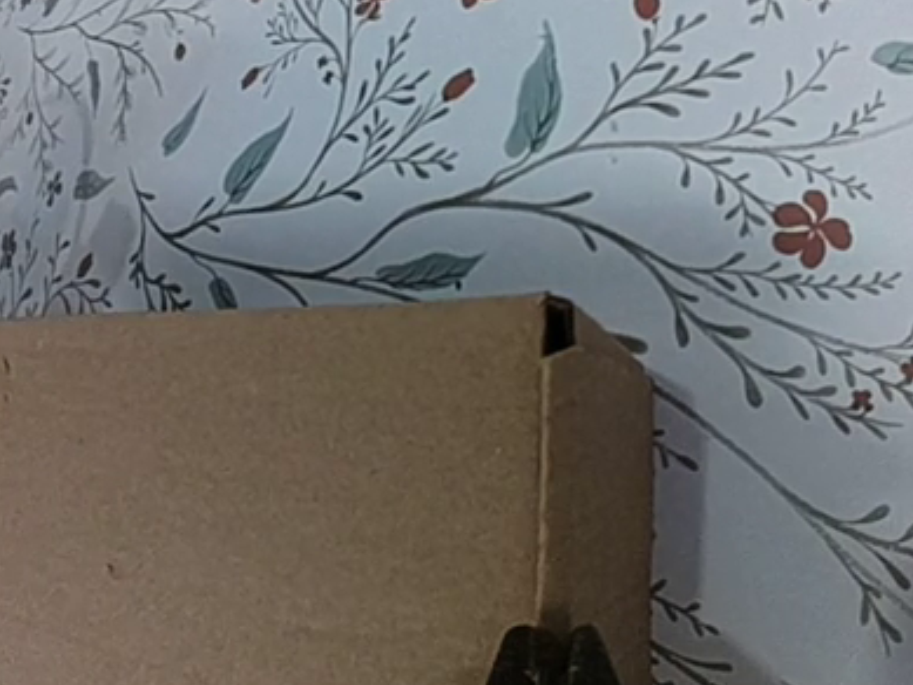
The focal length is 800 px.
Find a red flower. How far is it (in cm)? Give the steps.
Location: (808, 233)
Edges: (792, 203), (823, 256)
Span in pixels = √((823 - 792)² + (256 - 203)²) = 61 px
Real span ≈ 1.1 cm
Depth = focal length · real span / span in pixels = 800 · 1.1 / 61 = 14.4 cm
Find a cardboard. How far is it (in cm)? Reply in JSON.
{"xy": [235, 550], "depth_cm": 11.1}
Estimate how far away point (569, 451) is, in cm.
10.1
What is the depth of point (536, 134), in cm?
17.2
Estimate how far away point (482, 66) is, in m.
0.185
